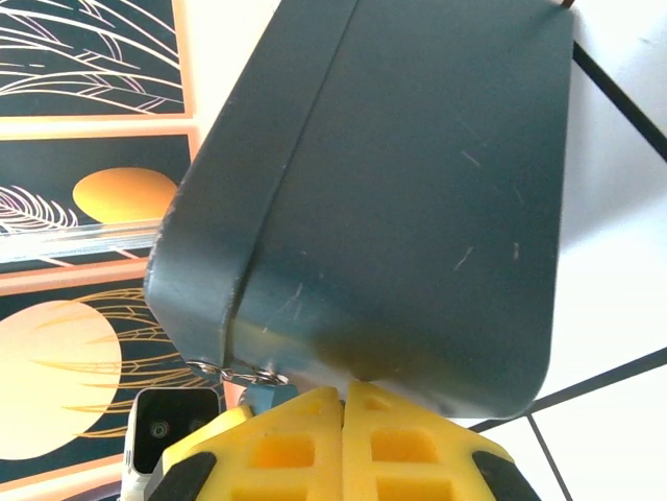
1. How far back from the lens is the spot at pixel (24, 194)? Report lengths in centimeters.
68.3 centimeters
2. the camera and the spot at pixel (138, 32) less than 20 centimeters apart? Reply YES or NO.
NO
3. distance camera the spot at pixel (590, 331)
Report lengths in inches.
5.2 inches
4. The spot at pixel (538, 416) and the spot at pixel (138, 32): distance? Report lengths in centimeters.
59.3 centimeters
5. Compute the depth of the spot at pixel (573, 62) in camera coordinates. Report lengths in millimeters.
126 millimeters
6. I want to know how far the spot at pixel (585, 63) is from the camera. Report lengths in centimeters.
12.3 centimeters
